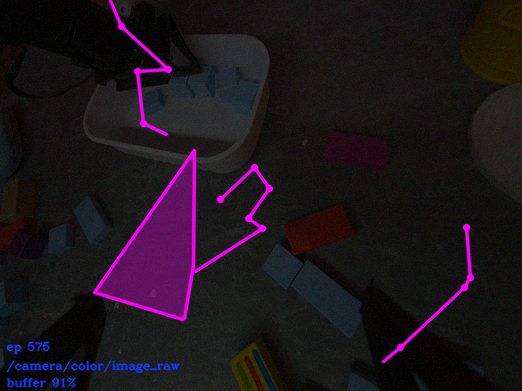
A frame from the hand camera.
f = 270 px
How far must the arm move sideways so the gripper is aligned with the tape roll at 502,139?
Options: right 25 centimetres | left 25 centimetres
right 25 centimetres
